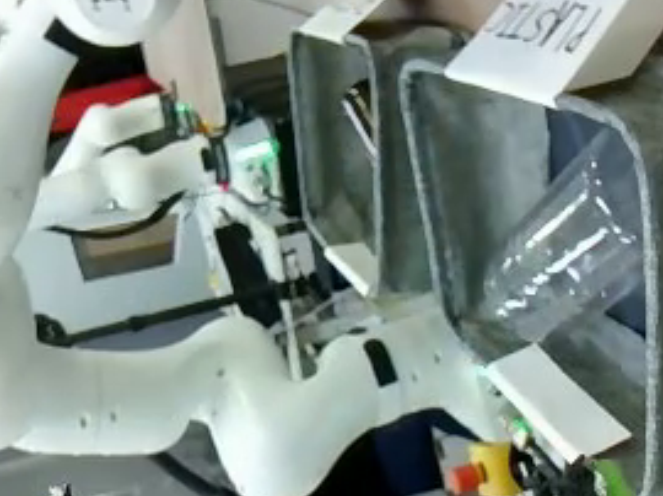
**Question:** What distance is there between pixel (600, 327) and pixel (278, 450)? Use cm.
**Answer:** 40.3 cm

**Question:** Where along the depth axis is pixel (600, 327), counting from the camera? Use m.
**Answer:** 0.624 m

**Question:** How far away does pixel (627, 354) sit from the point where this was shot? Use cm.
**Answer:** 58.8 cm

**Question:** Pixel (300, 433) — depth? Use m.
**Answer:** 0.912 m

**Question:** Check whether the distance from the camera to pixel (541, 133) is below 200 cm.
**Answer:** yes

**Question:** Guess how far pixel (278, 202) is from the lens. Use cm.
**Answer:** 210.1 cm

